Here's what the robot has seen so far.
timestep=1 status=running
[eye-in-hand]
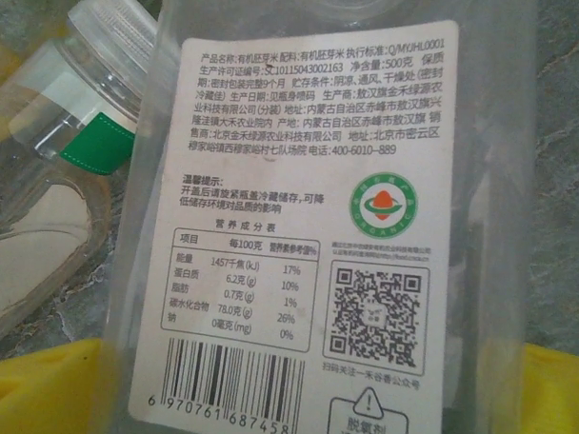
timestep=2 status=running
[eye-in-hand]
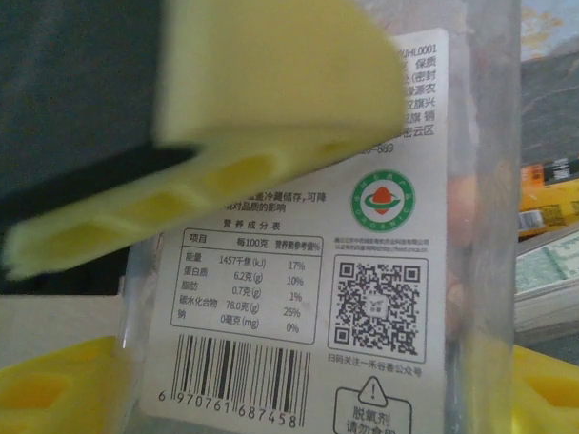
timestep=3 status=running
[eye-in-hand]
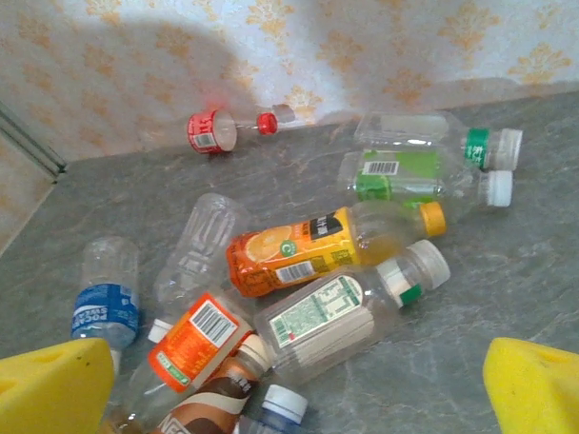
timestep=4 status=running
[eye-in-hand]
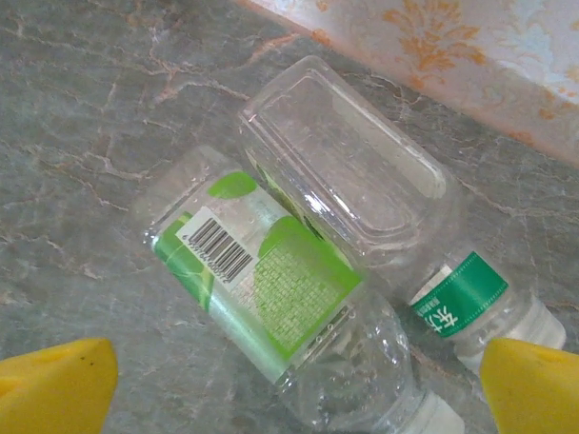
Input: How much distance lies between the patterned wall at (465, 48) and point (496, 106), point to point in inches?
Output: 1.6 inches.
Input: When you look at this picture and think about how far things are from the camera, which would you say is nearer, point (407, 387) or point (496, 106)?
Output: Point (407, 387).
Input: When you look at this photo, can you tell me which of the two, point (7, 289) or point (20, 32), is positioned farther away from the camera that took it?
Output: Point (20, 32).
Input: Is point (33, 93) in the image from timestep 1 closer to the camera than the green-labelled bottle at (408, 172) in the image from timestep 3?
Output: Yes.
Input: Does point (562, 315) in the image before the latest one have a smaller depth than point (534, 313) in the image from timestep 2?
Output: No.
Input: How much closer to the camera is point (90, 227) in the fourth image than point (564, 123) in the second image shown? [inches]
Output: 5.6 inches.
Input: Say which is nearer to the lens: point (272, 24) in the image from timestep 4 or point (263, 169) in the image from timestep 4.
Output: Point (263, 169) in the image from timestep 4.
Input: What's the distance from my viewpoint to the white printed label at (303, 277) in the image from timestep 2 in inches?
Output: 2.6 inches.
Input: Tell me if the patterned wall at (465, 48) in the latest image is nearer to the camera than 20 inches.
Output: Yes.
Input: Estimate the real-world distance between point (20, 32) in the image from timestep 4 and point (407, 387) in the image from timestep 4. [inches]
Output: 13.7 inches.
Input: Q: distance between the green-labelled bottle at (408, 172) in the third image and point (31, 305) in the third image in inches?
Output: 20.4 inches.
